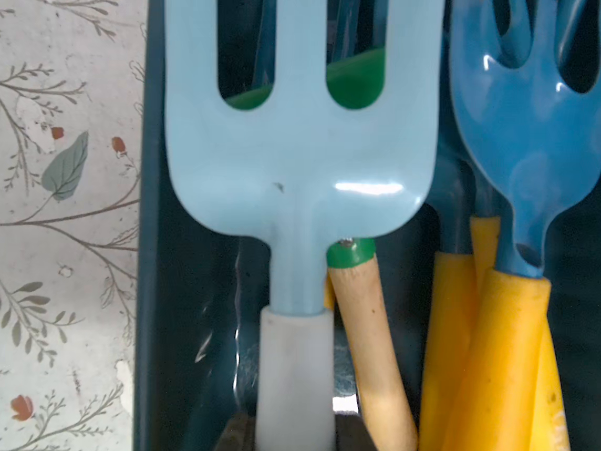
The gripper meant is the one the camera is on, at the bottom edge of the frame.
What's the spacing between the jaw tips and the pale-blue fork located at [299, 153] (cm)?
7.0 centimeters
